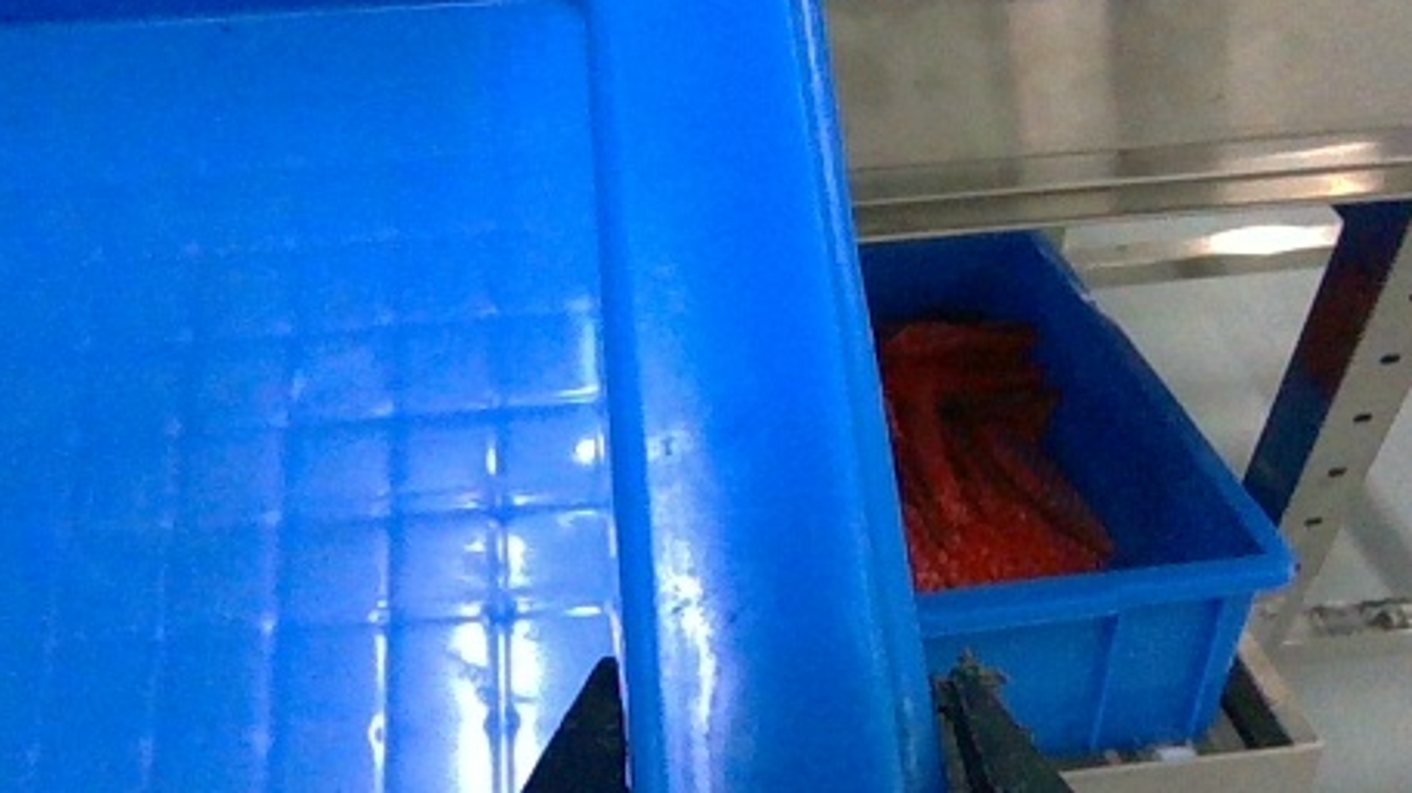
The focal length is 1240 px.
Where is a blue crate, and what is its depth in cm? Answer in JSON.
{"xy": [1113, 658], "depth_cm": 81.0}
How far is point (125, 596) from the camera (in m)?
0.241
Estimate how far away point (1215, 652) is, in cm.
82.5
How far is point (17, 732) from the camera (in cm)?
22.9
